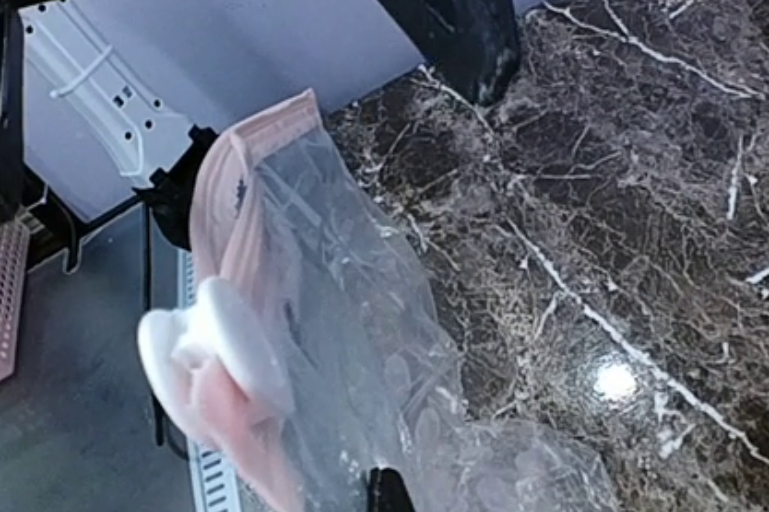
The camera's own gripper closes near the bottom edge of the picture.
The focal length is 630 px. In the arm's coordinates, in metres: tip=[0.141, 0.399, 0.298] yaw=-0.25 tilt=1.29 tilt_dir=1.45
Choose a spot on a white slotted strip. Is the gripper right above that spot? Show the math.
White slotted strip: at (212, 477)
Spot straight below the gripper: below the picture
Gap right in the picture ≈ -0.255 m
Gap up in the picture ≈ 0.129 m
Picture right, in the arm's axes = (cos(yaw), sin(yaw)) = (cos(-0.25), sin(-0.25)) = (0.969, -0.247)
Picture up, in the arm's axes = (-sin(yaw), cos(yaw)) = (0.247, 0.969)
Move = gap right × picture right + gap up × picture up = -0.255 × (0.969, -0.247) + 0.129 × (0.247, 0.969) = (-0.215, 0.188) m
Goal = tip + move = (0.141, 0.399) + (-0.215, 0.188) = (-0.074, 0.587) m
Distance to move = √((-0.215)² + 0.188²) = 0.286 m
Lined up (within 0.02 m)? 0.286 ≥ 0.02, so no
